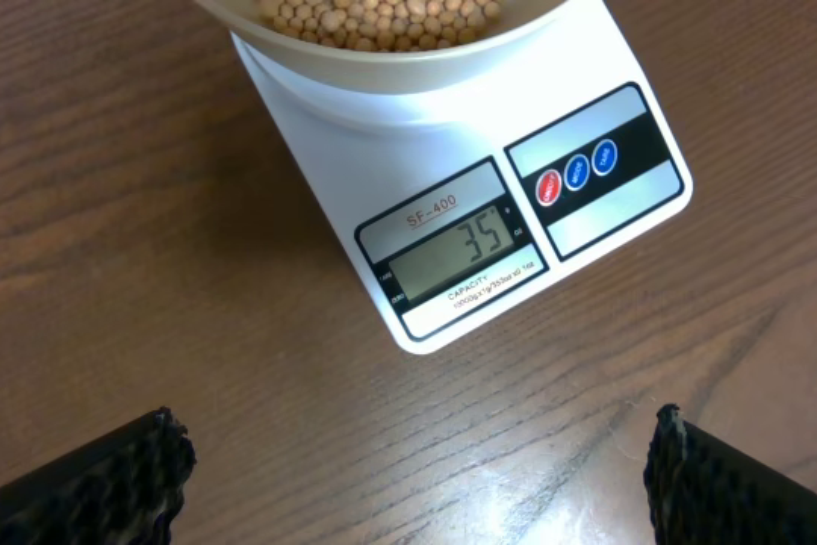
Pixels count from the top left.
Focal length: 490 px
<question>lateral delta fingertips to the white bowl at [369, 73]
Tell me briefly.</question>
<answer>Looks like 1.4 centimeters left.</answer>
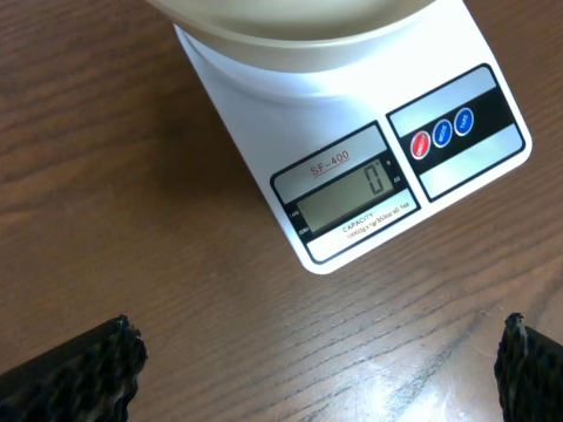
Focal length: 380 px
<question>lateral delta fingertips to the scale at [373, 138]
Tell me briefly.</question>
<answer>Looks like 2.8 centimeters right.</answer>
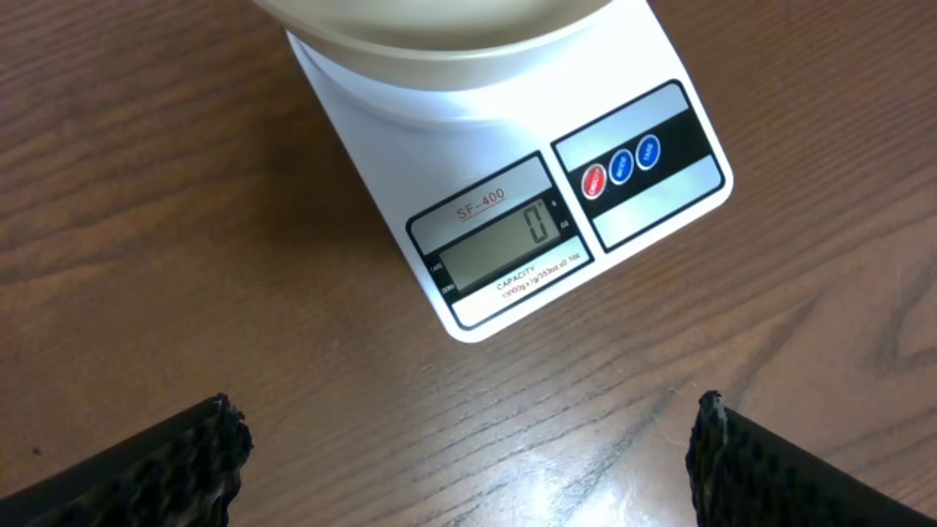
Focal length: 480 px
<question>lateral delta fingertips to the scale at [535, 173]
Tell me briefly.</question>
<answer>Looks like 2.8 centimeters right.</answer>
